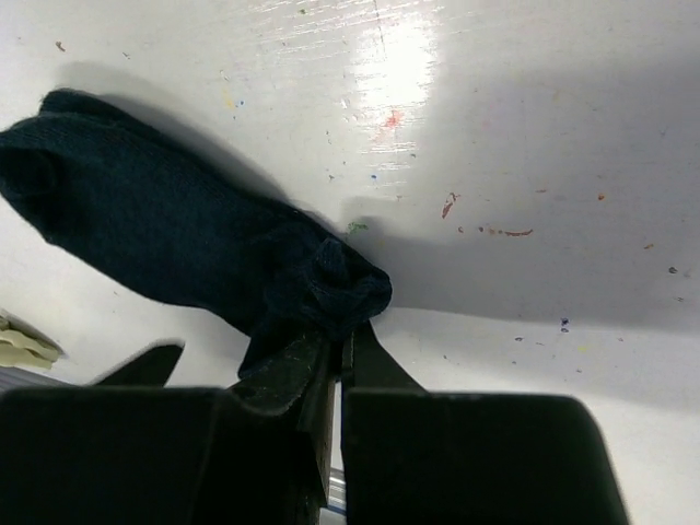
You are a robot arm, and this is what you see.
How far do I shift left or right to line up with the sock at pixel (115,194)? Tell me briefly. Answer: Probably 8 cm left.
